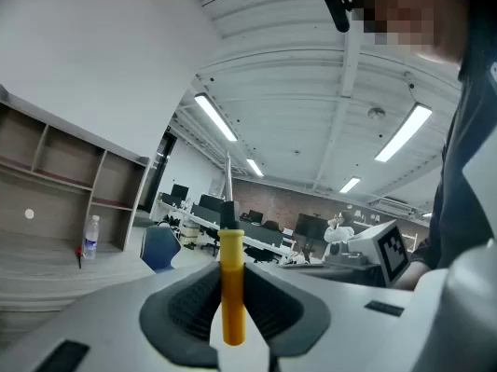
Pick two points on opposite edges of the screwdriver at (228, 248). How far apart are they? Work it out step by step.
Real span ≈ 1.8 cm
Endpoints: (220, 249), (243, 248)
Span in pixels = √((243 - 220)² + (249 - 248)²) = 23 px
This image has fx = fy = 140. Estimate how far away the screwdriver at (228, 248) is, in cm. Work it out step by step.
Distance = focal length · real span / span in pixels = 140 · 1.8 / 23 = 11.0 cm
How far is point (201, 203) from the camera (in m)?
3.08
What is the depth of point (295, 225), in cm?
431.2
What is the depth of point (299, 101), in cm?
165.5
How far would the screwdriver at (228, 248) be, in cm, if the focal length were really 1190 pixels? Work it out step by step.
Distance = focal length · real span / span in pixels = 1190 · 1.8 / 23 = 93.1 cm
